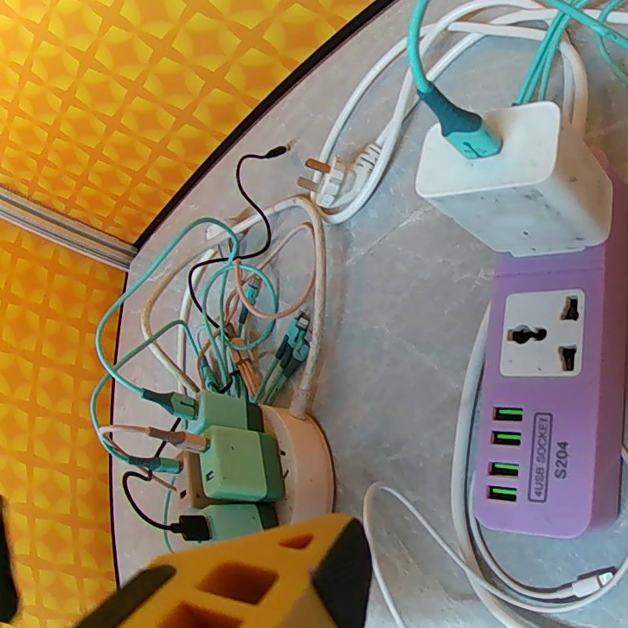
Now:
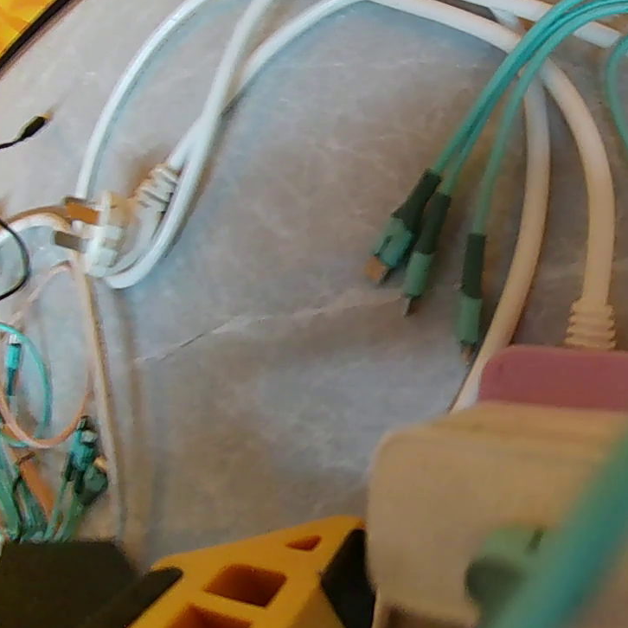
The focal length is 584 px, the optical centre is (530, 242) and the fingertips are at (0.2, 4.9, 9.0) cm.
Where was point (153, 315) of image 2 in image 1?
[361, 230]
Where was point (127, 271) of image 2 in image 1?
[346, 207]
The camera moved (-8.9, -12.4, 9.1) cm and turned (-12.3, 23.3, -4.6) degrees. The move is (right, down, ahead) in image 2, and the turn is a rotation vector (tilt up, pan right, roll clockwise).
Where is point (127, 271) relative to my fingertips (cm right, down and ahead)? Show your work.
Match in image 1: (346, 207)
Lens distortion: small
Without the rotation = (346, 207) rotated by (12.3, -23.3, 4.6) degrees = (18, 17)
Shift in y = 17 − 271 = -254 px
Pixels from centre = 17 − 242 = -225 px
Depth = (focal length × move down − pixels from centre × move ahead) ÷ shift = (584 × (-12.4) − (-225) × 9.1) ÷ (-254) = (-7241.6 − (-2047.5)) ÷ (-254) = -5194.1 ÷ (-254) = 20.4 cm
Right of the camera ≈ -17.5 cm
Down from the camera ≈ 1.2 cm
Offset = (right, down, depth) − fingertips = (-17.5, 1.2, 20.4) − (0.2, 4.9, 9.0) = (-17.7, -3.7, 11.4) cm
If I closed now, would that point be between the fingertips? no
